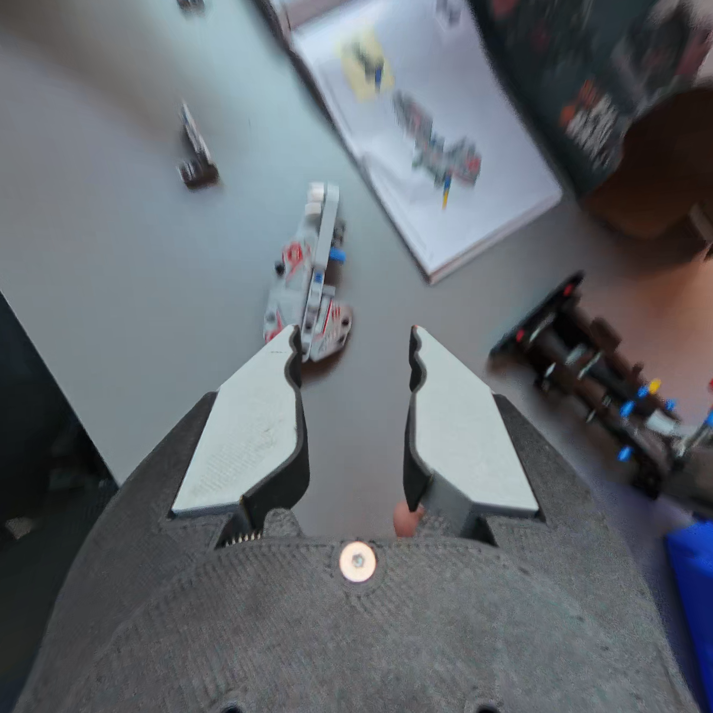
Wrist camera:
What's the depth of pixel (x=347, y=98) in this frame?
Approximately 8.1 inches.
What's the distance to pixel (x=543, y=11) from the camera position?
Approximately 7.3 inches.
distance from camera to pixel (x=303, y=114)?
Approximately 8.2 inches.
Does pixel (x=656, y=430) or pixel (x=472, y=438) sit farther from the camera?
Pixel (x=656, y=430).
